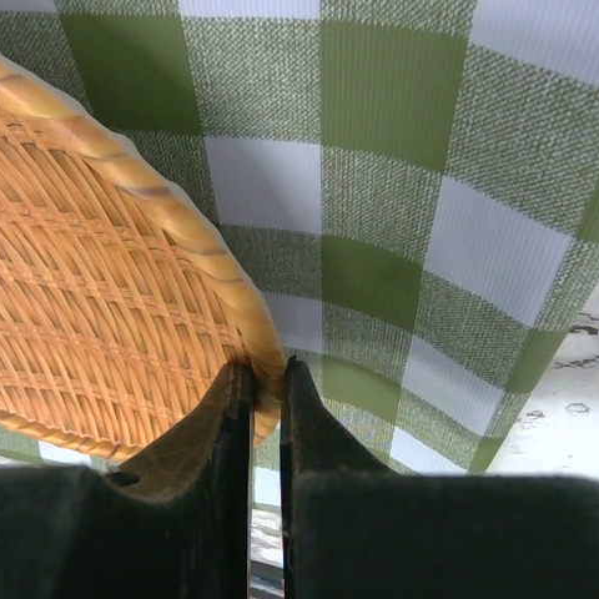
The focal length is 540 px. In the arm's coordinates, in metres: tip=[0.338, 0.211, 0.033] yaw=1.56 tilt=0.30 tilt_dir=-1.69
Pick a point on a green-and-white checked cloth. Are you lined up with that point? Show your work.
Green-and-white checked cloth: at (417, 146)
Spot straight below the gripper: (283, 331)
Offset right in the picture ≈ 0.029 m
Offset up in the picture ≈ 0.069 m
Picture right, in the arm's axes = (cos(yaw), sin(yaw)) = (cos(1.56), sin(1.56)) = (0.011, 1.000)
Picture up, in the arm's axes = (-sin(yaw), cos(yaw)) = (-1.000, 0.011)
Move = offset right × picture right + offset up × picture up = 0.029 × (0.011, 1.000) + 0.069 × (-1.000, 0.011) = (-0.069, 0.030) m
New position = tip + move = (0.338, 0.211) + (-0.069, 0.030) = (0.269, 0.241) m
Distance to move = √((-0.069)² + 0.030²) = 0.075 m
Lined up (within 0.02 m)? 0.075 ≥ 0.02, so no
